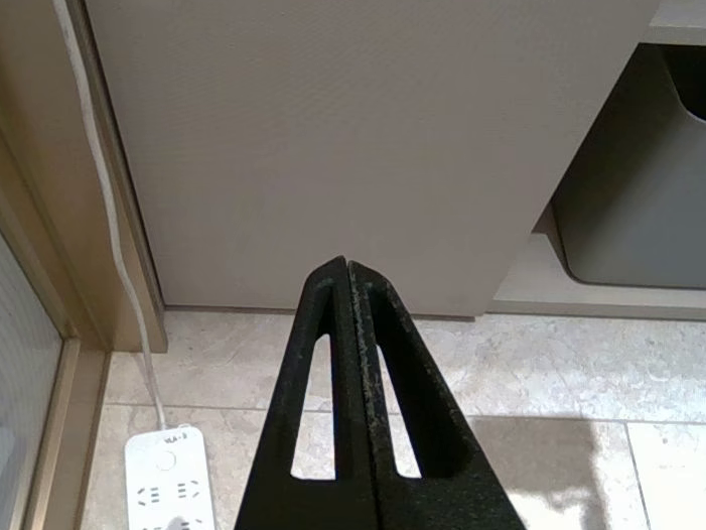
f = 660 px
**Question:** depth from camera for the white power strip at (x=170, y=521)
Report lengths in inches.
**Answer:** Estimated at 26.2 in.

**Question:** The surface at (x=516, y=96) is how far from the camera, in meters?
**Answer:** About 0.548 m from the camera.

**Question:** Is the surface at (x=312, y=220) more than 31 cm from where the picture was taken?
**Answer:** Yes.

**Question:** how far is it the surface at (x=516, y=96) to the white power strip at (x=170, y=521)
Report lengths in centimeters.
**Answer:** It's about 53.2 cm.

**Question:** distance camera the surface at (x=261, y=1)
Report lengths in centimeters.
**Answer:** 45.7 cm or so.

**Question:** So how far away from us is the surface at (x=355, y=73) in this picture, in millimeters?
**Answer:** Its depth is about 517 mm.

